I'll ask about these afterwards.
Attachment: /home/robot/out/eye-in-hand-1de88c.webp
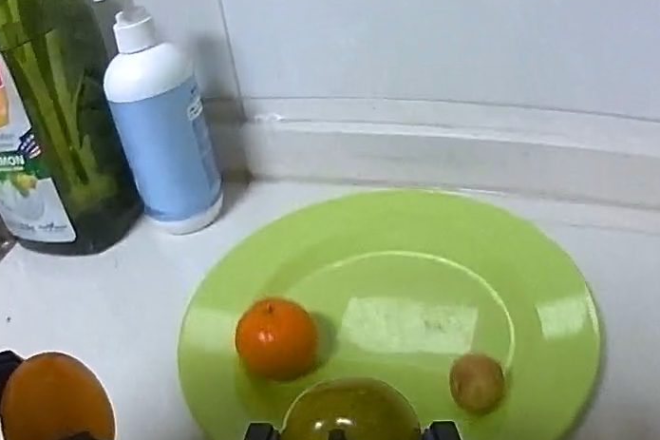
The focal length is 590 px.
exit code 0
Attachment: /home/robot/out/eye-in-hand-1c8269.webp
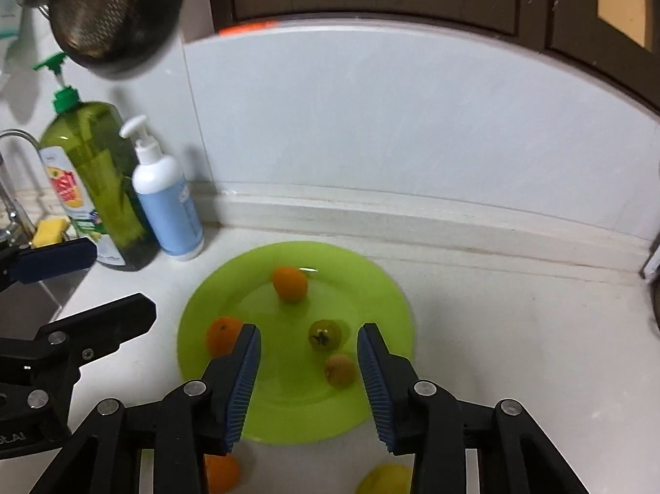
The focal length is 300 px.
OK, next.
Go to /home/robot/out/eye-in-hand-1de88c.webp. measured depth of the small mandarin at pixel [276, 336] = 27.9 centimeters
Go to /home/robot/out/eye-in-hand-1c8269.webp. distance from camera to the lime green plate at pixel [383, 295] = 28.8 centimeters
